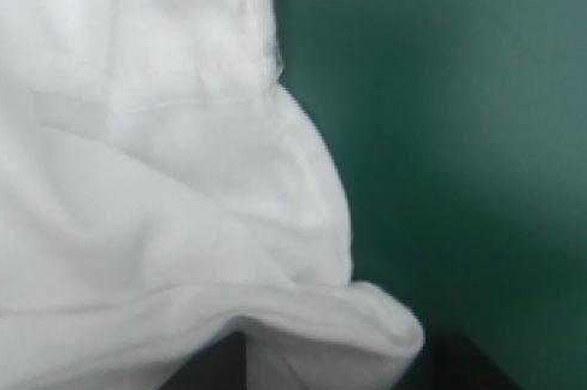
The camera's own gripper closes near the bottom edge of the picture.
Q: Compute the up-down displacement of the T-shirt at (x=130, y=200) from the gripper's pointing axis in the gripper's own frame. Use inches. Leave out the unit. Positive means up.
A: +1.5
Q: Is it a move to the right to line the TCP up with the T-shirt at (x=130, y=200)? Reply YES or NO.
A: NO
